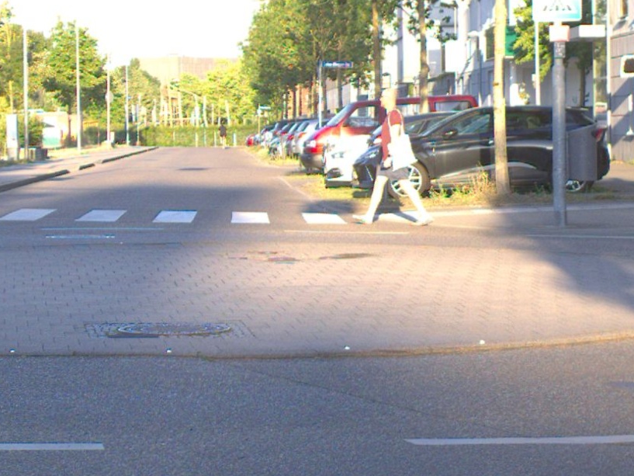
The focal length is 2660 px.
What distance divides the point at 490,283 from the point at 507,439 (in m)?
9.26

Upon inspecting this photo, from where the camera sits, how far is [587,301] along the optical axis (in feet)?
68.1

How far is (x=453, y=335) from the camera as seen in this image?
18372 millimetres

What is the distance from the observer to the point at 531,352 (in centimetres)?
1761

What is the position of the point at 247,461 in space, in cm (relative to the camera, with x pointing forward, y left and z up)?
(1246, 32, -104)

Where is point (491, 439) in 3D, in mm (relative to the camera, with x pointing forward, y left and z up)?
(13447, -881, -1009)

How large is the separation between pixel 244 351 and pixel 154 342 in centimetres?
75

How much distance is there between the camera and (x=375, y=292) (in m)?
21.5

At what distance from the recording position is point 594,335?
18193mm

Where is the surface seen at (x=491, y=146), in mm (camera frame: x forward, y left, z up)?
(43411, -2846, 1480)

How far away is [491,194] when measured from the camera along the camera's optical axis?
39.5 meters

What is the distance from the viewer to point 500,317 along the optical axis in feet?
64.2

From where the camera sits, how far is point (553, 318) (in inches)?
771

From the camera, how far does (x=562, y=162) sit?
1713 inches
